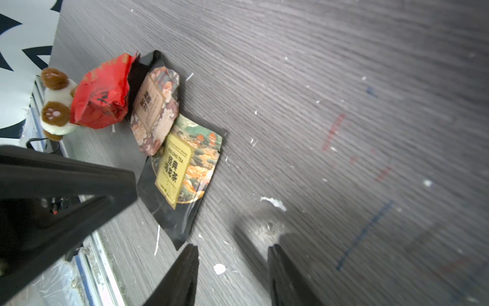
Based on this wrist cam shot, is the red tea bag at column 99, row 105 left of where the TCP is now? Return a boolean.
true
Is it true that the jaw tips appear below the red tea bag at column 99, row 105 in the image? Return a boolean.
true
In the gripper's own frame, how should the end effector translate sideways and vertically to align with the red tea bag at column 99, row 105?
left 0.128 metres / up 0.054 metres
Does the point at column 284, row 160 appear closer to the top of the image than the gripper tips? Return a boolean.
true
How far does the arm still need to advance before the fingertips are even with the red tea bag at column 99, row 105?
0.097 metres
